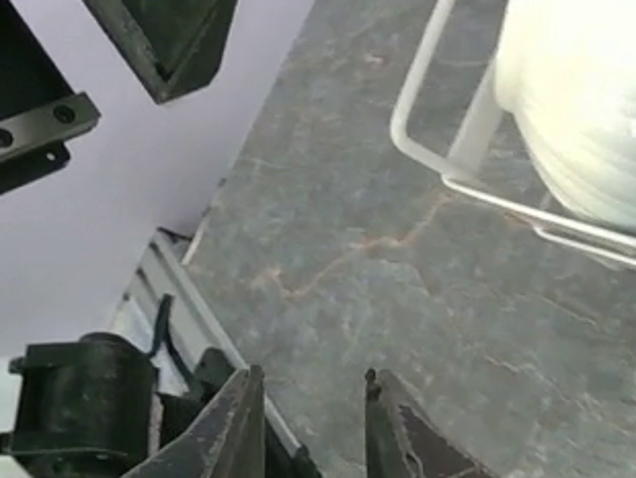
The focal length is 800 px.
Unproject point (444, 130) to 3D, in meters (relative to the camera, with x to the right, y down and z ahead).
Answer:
(0.073, -0.062, 0.469)

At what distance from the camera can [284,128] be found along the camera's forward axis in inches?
24.93

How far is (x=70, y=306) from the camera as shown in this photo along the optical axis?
77.6 centimetres

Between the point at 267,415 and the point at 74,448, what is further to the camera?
the point at 267,415

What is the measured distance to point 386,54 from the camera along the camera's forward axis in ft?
1.80

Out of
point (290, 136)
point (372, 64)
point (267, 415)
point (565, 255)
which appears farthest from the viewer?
point (290, 136)

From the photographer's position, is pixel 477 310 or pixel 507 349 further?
pixel 477 310

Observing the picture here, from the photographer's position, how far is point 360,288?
48.2 centimetres

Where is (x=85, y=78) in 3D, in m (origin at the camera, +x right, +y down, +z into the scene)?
(-0.197, -0.134, 0.691)

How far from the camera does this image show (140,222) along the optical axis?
0.77 meters

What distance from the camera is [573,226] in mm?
225

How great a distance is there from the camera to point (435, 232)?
1.455 feet

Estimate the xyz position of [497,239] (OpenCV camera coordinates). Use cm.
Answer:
(9.0, 0.0, 40.3)

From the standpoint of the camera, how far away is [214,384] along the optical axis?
1.857 ft

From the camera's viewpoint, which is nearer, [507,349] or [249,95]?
[507,349]

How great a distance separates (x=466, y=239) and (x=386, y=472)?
328mm

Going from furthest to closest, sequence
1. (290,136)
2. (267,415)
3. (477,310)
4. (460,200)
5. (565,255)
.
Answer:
(290,136)
(267,415)
(460,200)
(477,310)
(565,255)

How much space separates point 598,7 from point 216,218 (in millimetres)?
505

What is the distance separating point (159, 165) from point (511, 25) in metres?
0.56

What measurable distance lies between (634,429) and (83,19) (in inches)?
21.47

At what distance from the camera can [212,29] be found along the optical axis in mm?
202

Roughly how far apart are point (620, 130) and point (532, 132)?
34 mm

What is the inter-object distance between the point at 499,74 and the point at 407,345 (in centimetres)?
21.9
